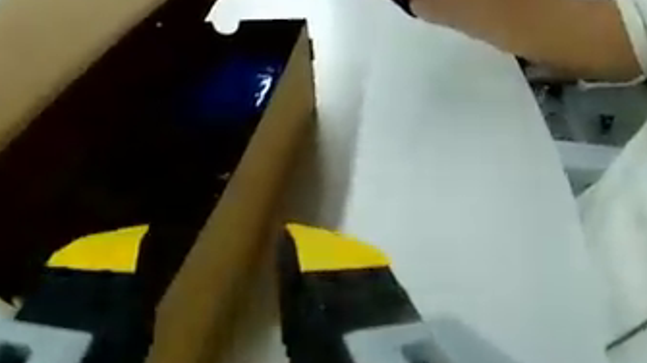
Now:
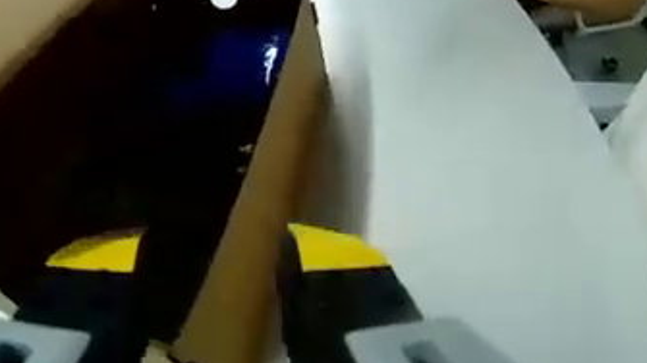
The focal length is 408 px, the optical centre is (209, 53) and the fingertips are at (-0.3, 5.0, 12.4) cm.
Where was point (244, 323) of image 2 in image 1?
[201, 332]
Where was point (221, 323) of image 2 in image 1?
[177, 331]
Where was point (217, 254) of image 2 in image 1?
[182, 270]
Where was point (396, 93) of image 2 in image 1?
[383, 131]
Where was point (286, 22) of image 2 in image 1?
[282, 55]
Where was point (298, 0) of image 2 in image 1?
[295, 36]
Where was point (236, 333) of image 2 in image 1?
[192, 341]
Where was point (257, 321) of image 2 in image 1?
[214, 330]
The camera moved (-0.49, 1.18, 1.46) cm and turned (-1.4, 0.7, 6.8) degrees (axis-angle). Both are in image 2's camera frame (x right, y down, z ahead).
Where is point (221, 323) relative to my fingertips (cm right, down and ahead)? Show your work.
Same point in image 1: (177, 331)
Lens distortion: too large to triangulate
Depth ~ 13.6 cm
Right of the camera ~ 0.5 cm
Down from the camera ~ 10.7 cm
From the fingertips = (right, down, depth) - fingertips = (0.5, 10.7, 13.6) - (-0.3, 5.0, 12.4) = (0.8, 5.7, 1.2) cm
Between the fingers? no
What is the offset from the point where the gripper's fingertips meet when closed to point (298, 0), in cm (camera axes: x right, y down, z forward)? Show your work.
Same point in image 1: (295, 36)
Lens distortion: small
Corrected for the turn = (295, 36) rotated by (1.4, -0.7, -6.8) degrees = (287, 16)
Shift in y = 16 - 0 = 16 px
Pixels from centre = 16 - 53 = -37 px
Depth = (focal length * move down - pixels from centre * move ahead) / shift = (408 * 1.18 - (-37) * 1.46) / 16 = (481.44 - (-54.02)) / 16 = 535.46 / 16 = 33.5 cm
Right of the camera ~ 7.5 cm
Down from the camera ~ -4.4 cm
From the fingertips = (right, down, depth) - fingertips = (7.5, -4.4, 33.5) - (-0.3, 5.0, 12.4) = (7.8, -9.4, 21.1) cm
Between the fingers? no
